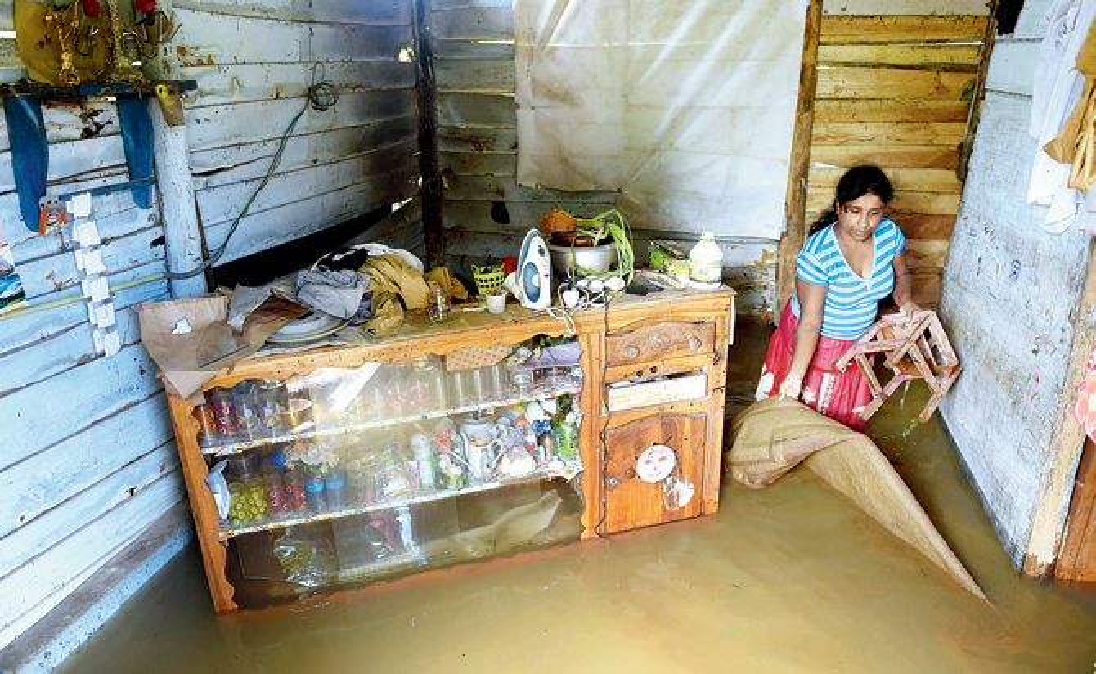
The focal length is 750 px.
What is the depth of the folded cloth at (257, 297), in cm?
283.6
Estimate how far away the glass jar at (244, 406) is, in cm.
287.1
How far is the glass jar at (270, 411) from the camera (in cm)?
289.3
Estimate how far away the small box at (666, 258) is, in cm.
339.9
